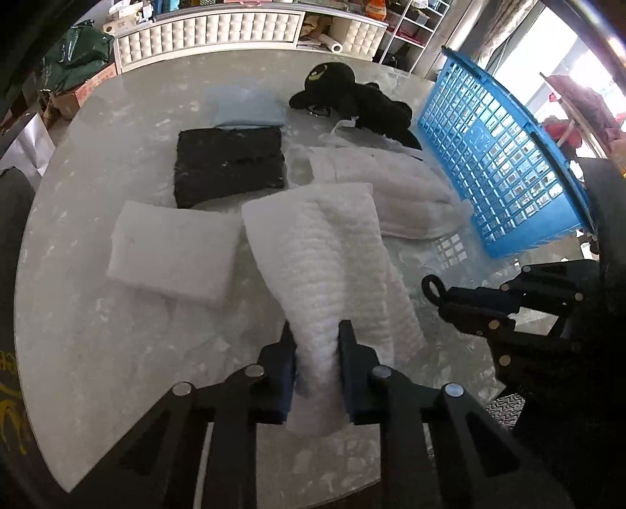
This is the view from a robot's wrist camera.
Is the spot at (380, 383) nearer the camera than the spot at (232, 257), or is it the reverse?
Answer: spot at (380, 383)
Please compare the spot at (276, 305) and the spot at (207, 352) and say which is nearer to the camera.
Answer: spot at (207, 352)
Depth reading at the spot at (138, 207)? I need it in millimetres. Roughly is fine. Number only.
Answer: 127
